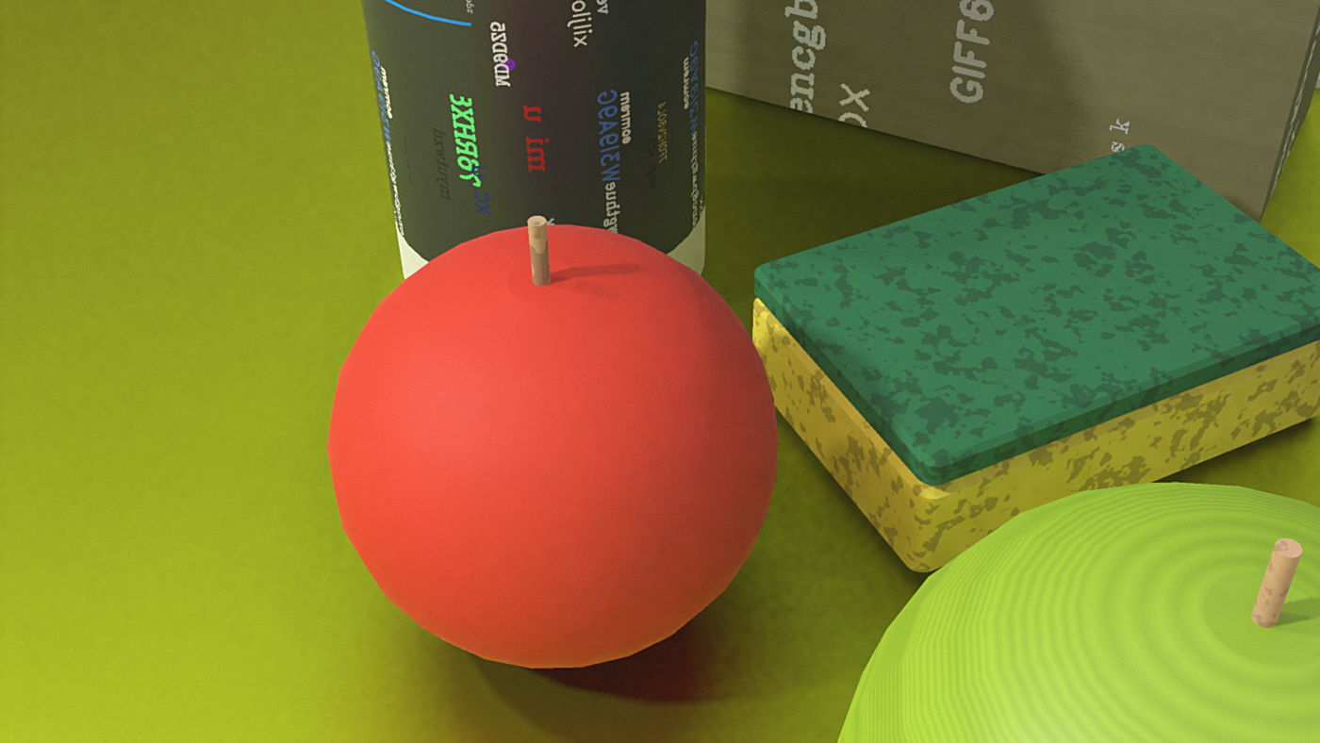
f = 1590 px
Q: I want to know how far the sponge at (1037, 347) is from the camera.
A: Its depth is about 26.5 cm.
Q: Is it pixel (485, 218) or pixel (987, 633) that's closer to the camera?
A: Pixel (987, 633) is nearer the lens.
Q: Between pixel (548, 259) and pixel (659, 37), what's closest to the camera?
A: Pixel (548, 259).
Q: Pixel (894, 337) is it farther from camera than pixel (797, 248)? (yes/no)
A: No.
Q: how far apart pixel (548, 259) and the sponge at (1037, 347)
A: They're about 9.1 cm apart.
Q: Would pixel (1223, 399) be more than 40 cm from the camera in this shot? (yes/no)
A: No.
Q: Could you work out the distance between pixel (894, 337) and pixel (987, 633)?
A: Estimated: 10.7 cm.
